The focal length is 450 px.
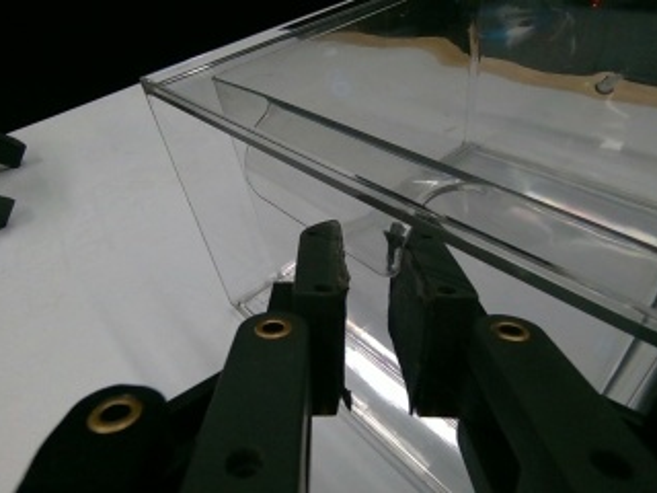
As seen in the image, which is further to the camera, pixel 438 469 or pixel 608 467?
pixel 438 469

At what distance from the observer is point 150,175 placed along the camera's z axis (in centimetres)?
33.4

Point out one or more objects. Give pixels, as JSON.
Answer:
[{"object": "box", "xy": [469, 185]}]

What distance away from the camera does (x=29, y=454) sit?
0.177 meters

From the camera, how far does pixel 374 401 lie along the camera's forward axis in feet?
0.571

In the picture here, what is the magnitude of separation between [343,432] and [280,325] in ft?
0.364

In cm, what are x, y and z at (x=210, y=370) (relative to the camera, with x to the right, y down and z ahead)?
(-5.2, 5.4, 19.6)

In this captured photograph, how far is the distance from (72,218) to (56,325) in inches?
4.01

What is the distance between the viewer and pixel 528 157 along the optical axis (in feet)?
0.922

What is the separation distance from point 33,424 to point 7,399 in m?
0.024

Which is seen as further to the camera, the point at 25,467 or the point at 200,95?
the point at 25,467

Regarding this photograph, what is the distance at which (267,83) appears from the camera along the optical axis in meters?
0.172

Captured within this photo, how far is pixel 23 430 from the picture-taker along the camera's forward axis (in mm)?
186

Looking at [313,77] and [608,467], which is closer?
[608,467]

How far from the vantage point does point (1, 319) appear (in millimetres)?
238

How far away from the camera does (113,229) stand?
28.7 centimetres

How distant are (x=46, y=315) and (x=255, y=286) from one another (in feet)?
0.396

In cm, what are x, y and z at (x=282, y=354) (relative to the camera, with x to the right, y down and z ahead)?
(-0.7, 1.6, 6.5)
